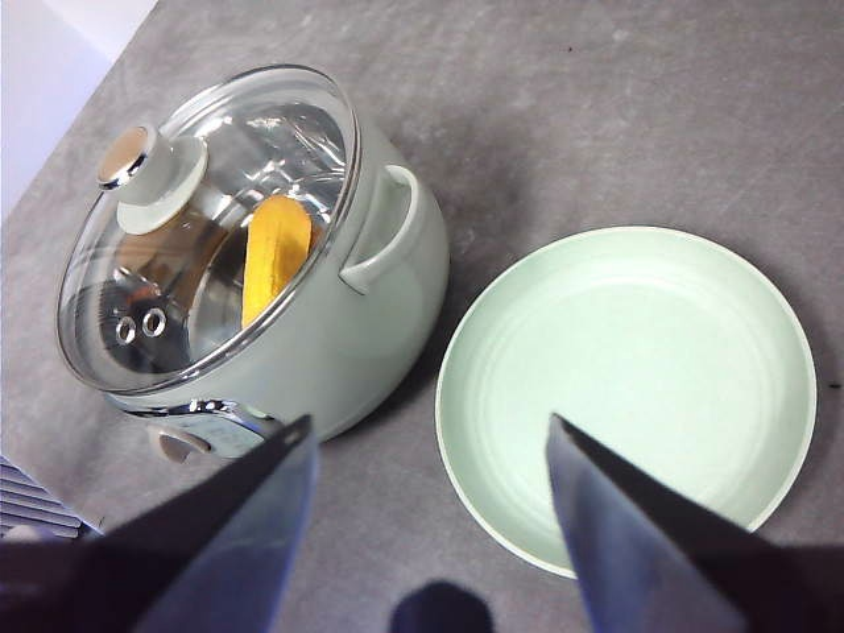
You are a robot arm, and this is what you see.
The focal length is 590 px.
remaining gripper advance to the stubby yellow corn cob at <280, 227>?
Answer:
293 mm
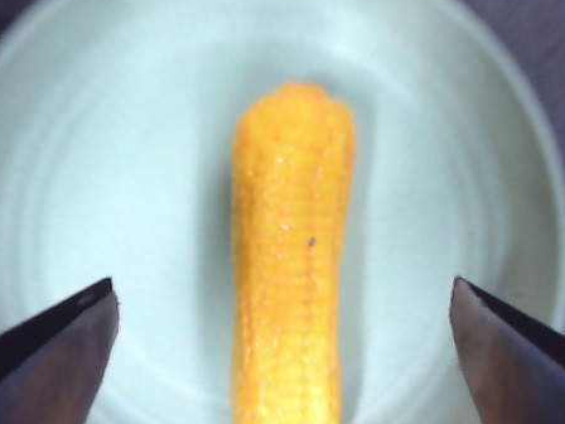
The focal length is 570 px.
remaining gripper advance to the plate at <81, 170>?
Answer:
76 mm
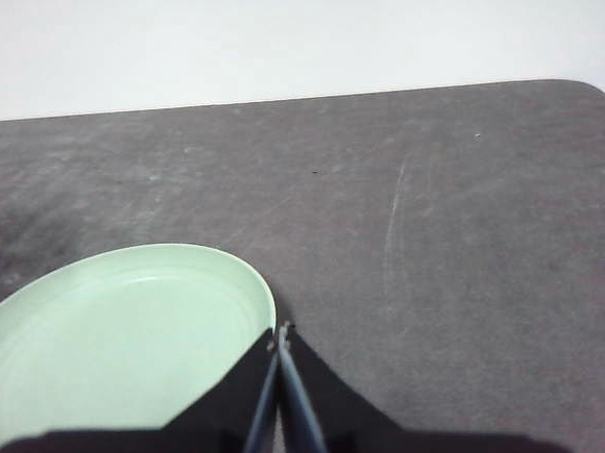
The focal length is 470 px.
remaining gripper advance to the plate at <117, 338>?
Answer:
158 mm
